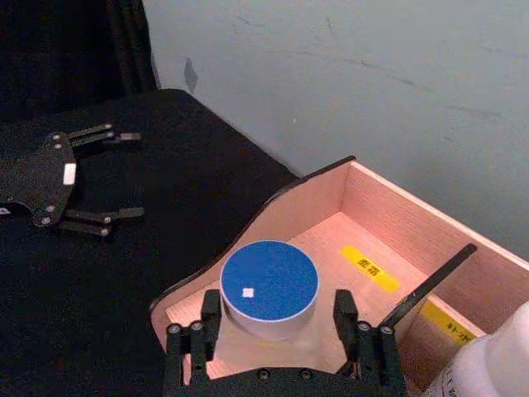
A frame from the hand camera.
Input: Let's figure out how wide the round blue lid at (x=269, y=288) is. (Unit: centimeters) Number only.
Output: 4.6
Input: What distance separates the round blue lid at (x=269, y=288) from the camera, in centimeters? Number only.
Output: 15.0
